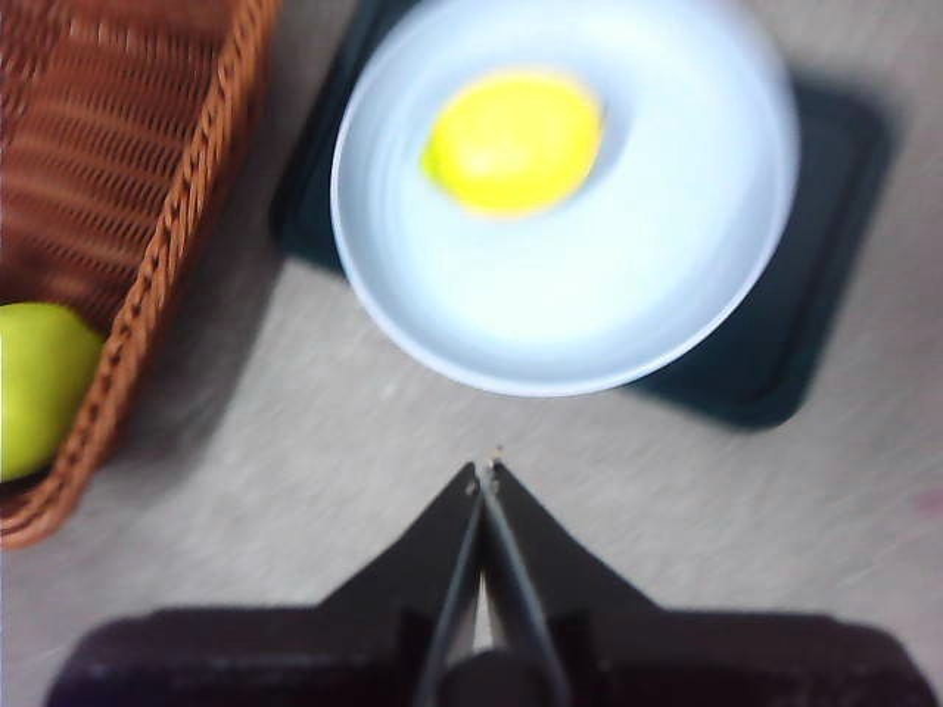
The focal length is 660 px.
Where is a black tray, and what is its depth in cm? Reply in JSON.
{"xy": [744, 376], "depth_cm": 28.2}
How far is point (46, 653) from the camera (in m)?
0.325
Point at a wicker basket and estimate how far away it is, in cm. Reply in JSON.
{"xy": [133, 96], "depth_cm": 35.5}
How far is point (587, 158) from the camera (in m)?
0.271
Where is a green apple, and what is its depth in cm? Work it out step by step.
Position in the image: (50, 352)
Endpoints: (51, 305), (51, 458)
Size in pixels = 458 - 305 = 153 px
Physical size ≈ 6.6 cm
Depth = focal length * physical size / size in pixels = 660 * 6.6 / 153 = 28.5 cm
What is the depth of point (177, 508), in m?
0.325
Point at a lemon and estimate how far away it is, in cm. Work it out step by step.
Position in the image: (512, 146)
Endpoints: (435, 122), (592, 161)
Size in pixels = sqrt((592 - 435)^2 + (161 - 122)^2) = 162 px
Physical size ≈ 6.5 cm
Depth = focal length * physical size / size in pixels = 660 * 6.5 / 162 = 26.5 cm
